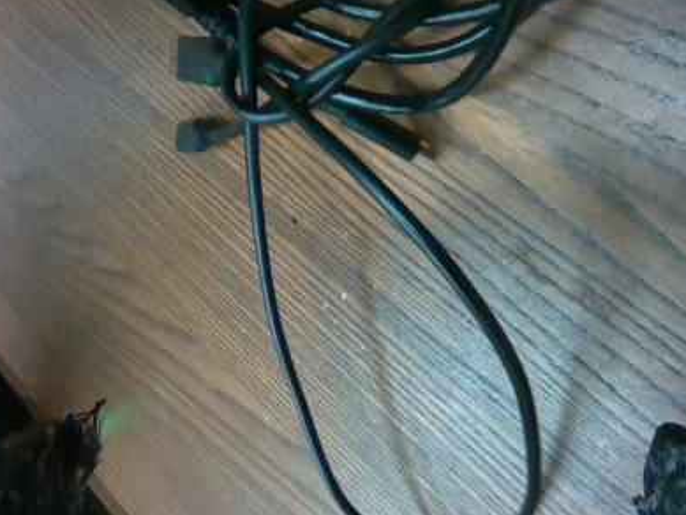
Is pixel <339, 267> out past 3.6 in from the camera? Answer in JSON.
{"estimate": true}

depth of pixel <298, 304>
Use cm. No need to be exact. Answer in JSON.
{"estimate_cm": 22}

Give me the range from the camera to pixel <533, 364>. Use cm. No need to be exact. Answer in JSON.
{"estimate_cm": 16}

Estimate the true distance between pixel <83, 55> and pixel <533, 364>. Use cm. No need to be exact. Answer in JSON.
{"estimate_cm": 23}

